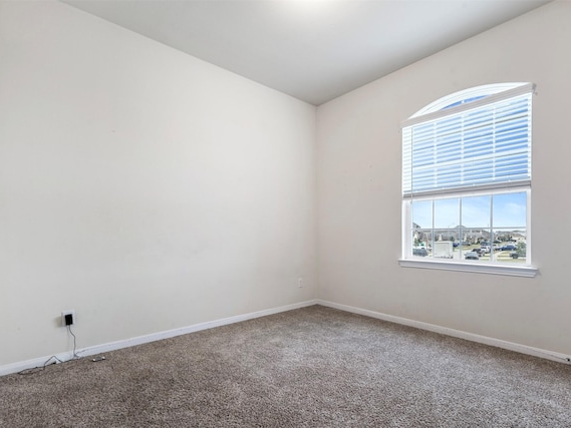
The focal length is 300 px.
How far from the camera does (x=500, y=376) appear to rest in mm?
2144

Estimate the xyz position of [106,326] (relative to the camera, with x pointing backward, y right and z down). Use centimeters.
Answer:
(-261, -154, 97)

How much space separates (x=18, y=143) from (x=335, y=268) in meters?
3.51

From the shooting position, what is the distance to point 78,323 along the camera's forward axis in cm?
248

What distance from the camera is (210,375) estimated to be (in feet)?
7.09

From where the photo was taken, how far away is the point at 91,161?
258 cm

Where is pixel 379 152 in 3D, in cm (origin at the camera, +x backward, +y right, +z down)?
(-363, 113, -73)

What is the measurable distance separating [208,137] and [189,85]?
1.82 feet

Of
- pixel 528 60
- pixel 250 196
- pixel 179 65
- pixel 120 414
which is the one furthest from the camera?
pixel 250 196

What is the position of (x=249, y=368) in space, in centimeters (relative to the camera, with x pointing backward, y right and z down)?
(-228, -27, 116)

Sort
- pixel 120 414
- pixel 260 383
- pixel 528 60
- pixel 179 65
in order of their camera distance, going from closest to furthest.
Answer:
1. pixel 120 414
2. pixel 260 383
3. pixel 528 60
4. pixel 179 65

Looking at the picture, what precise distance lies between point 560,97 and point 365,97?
6.25ft

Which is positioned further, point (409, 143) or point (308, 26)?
point (409, 143)

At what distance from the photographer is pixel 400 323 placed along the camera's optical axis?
11.0 ft

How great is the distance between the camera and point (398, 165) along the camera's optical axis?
3449mm

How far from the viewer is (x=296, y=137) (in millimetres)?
4218

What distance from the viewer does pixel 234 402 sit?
182 cm

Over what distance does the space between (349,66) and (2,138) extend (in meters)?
3.20

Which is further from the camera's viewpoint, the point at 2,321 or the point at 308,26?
the point at 308,26

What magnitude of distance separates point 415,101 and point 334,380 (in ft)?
9.43

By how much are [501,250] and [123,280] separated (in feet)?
11.2

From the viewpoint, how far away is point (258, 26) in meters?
2.73
